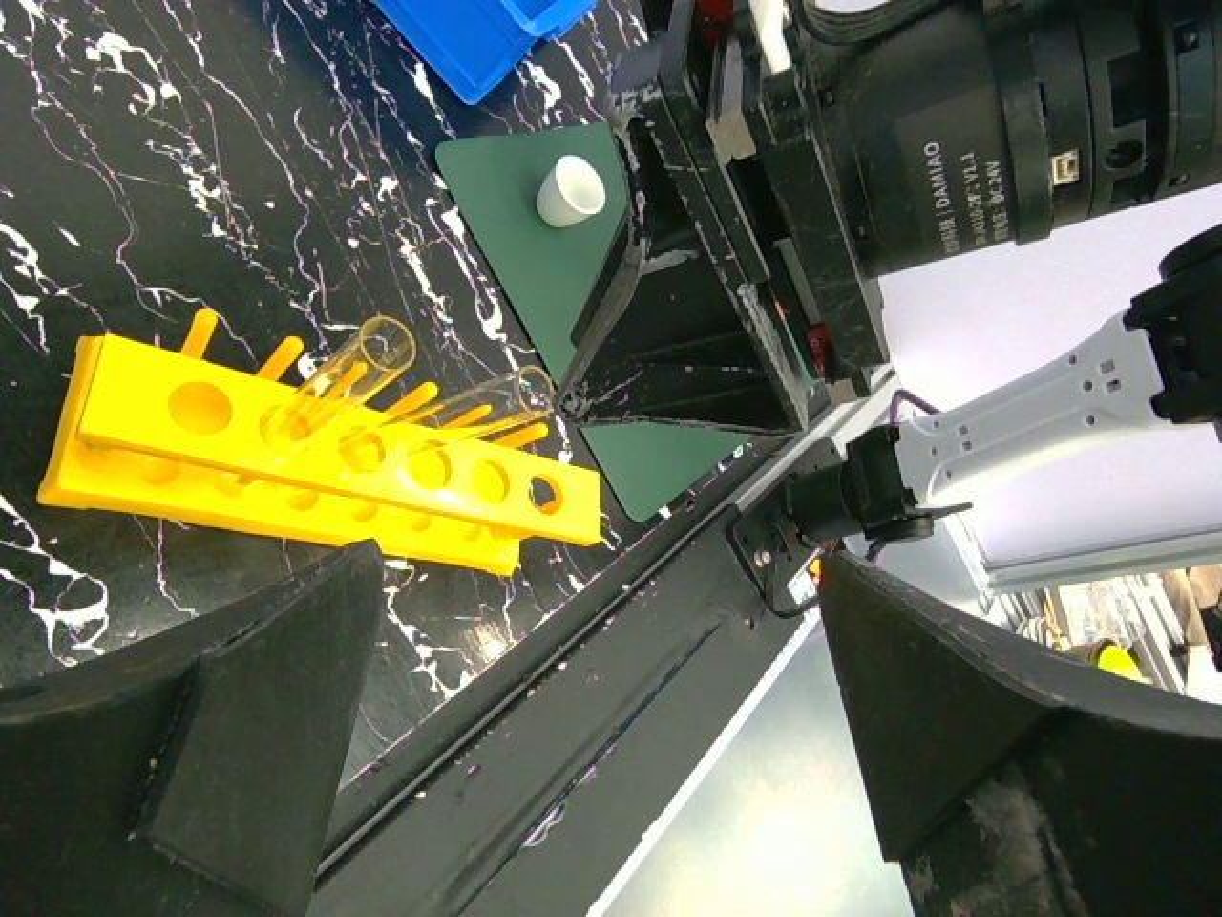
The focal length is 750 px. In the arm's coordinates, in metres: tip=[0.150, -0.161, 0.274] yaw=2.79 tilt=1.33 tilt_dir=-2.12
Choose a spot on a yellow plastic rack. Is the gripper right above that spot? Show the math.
Yellow plastic rack: pixel (159, 438)
Spot straight below the gripper: (227, 674)
Error right in the image: about -0.061 m
Error up in the image: about 0.070 m
Image right, in the arm's axes = (cos(yaw), sin(yaw)) = (cos(2.79), sin(2.79)) = (-0.939, 0.344)
Image up, in the arm's axes = (-sin(yaw), cos(yaw)) = (-0.344, -0.939)
Move = error right * image right + error up * image up = -0.061 * (-0.939, 0.344) + 0.070 * (-0.344, -0.939) = (0.033, -0.087) m
Target = tip + move = (0.150, -0.161) + (0.033, -0.087) = (0.183, -0.248) m
Length of the move = sqrt(0.033^2 + (-0.087)^2) = 0.093 m
Lined up (within 0.02 m)? 0.093 >= 0.02, so no
